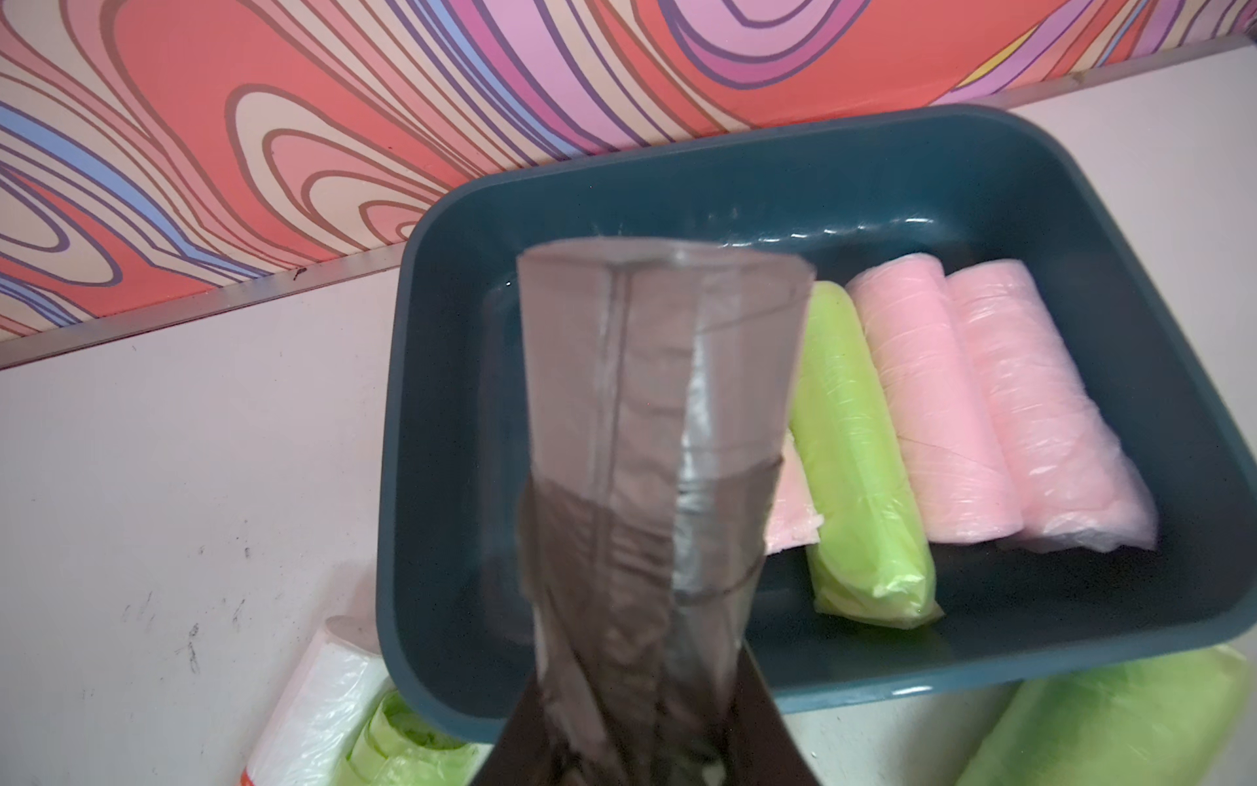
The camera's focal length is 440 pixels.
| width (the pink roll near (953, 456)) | 4.4cm |
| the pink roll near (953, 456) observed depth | 20.6cm |
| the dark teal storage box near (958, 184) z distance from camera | 26.9cm |
